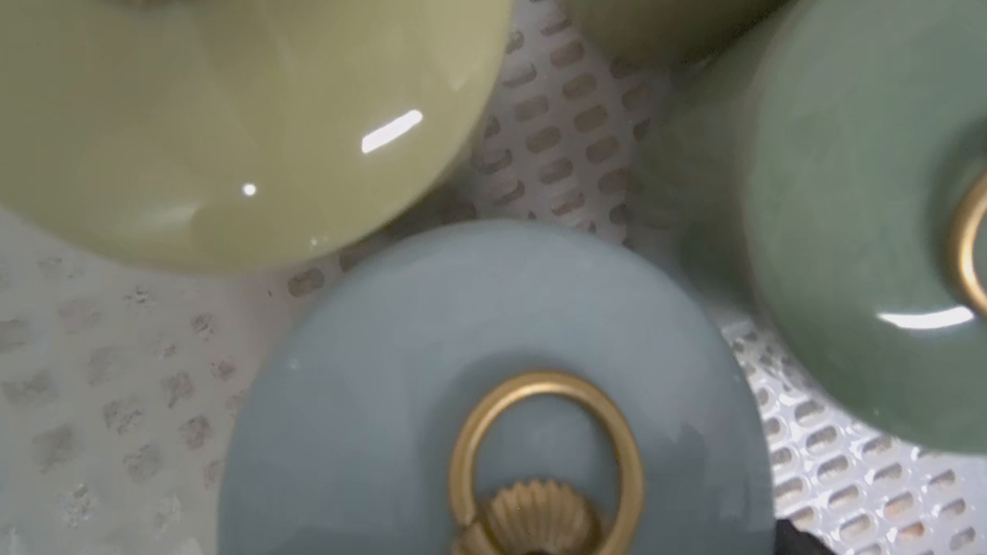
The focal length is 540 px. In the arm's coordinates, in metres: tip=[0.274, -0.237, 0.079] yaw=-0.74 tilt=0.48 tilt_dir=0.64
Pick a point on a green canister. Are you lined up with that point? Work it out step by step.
Green canister: at (949, 171)
Going straight down, the gripper lands at: (533, 542)
Gap right in the image ≈ 0.058 m
Gap up in the image ≈ 0.058 m
Image right, in the arm's axes = (cos(yaw), sin(yaw)) = (cos(-0.74), sin(-0.74)) = (0.738, -0.674)
Image up, in the arm's axes = (-sin(yaw), cos(yaw)) = (0.674, 0.738)
Move = gap right · image right + gap up · image up = 0.058 · (0.738, -0.674) + 0.058 · (0.674, 0.738) = (0.082, 0.004) m
New position = tip + move = (0.274, -0.237) + (0.082, 0.004) = (0.356, -0.233) m
Distance to move = √(0.082² + 0.004²) = 0.082 m
Lined up (within 0.02 m)? 0.082 ≥ 0.02, so no
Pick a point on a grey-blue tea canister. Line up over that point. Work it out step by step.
Grey-blue tea canister: at (498, 523)
Going straight down, the gripper lands at: (533, 542)
Gap right in the image ≈ -0.006 m
Gap up in the image ≈ 0.017 m
Image right, in the arm's axes = (cos(yaw), sin(yaw)) = (cos(-0.74), sin(-0.74)) = (0.738, -0.674)
Image up, in the arm's axes = (-sin(yaw), cos(yaw)) = (0.674, 0.738)
Move = gap right · image right + gap up · image up = -0.006 · (0.738, -0.674) + 0.017 · (0.674, 0.738) = (0.007, 0.017) m
New position = tip + move = (0.274, -0.237) + (0.007, 0.017) = (0.281, -0.220) m
Distance to move = √(0.007² + 0.017²) = 0.018 m
Lined up already (within 0.02 m)? 0.018 < 0.02, so yes
